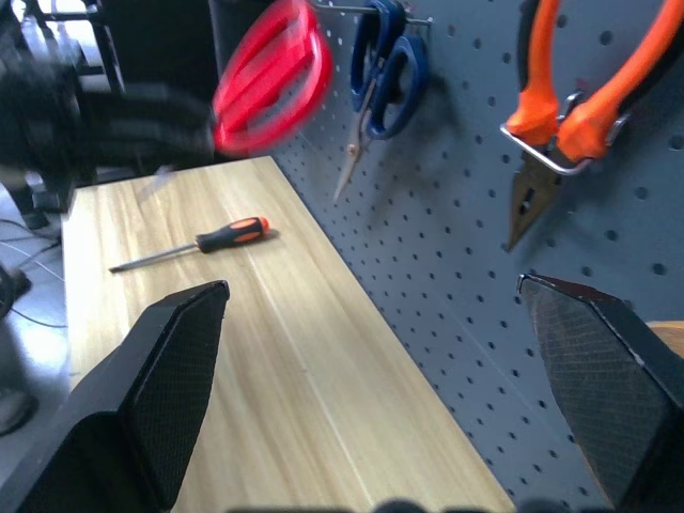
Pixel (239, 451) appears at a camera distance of 331mm.
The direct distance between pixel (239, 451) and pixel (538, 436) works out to 220mm.
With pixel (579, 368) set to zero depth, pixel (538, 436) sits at 198mm.
